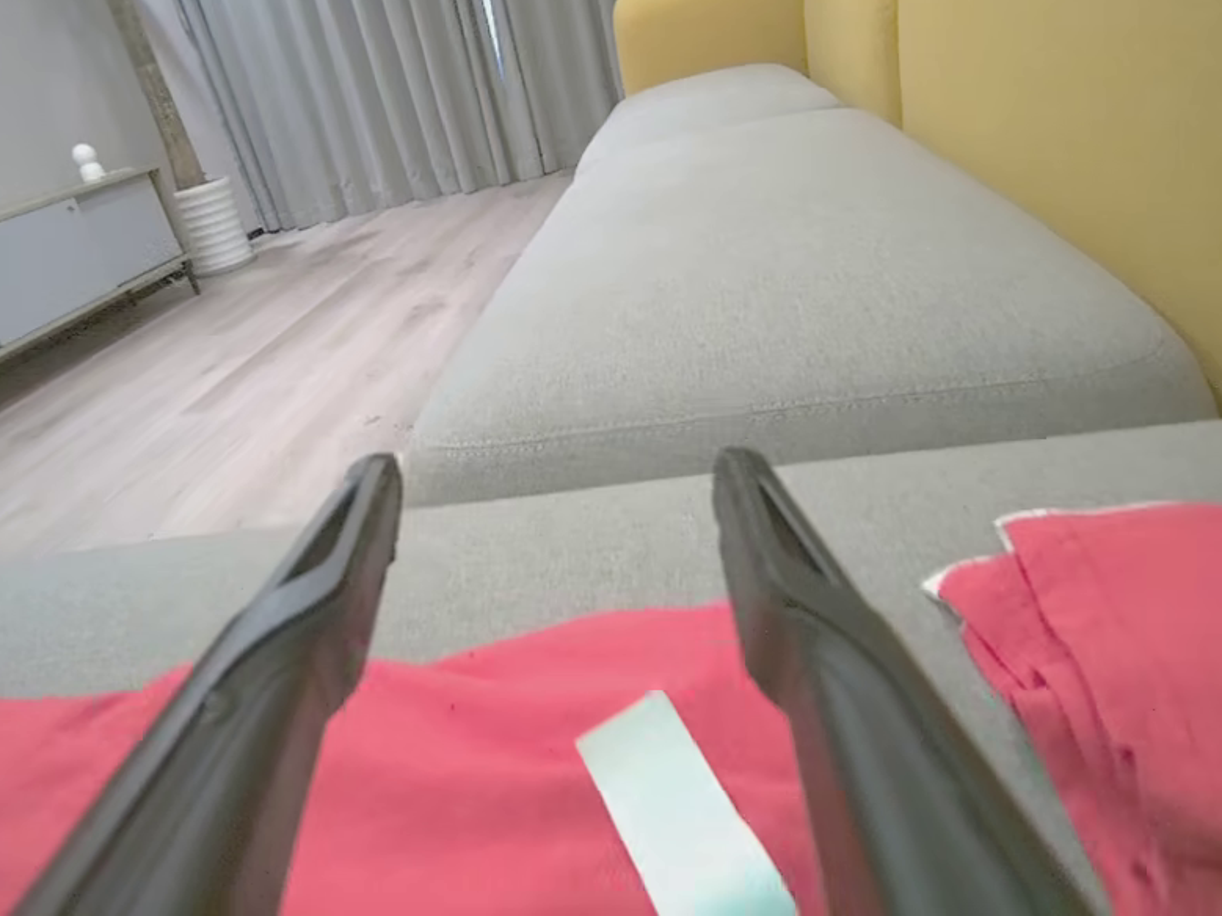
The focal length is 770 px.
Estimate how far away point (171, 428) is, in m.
1.73
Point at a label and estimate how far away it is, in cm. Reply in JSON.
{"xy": [670, 806], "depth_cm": 17.5}
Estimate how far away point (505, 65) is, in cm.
343.0
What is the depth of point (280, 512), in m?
1.25
